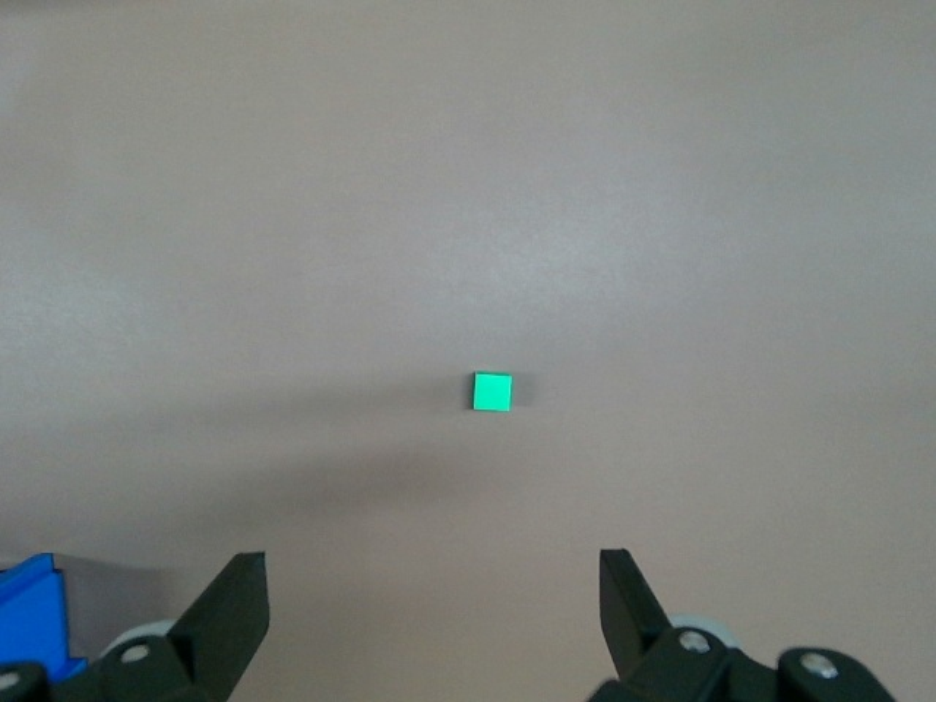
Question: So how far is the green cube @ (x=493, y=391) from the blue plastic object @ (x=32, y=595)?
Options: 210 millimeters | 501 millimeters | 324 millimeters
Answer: 501 millimeters

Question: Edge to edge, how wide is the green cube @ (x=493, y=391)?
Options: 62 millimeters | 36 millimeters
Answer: 36 millimeters

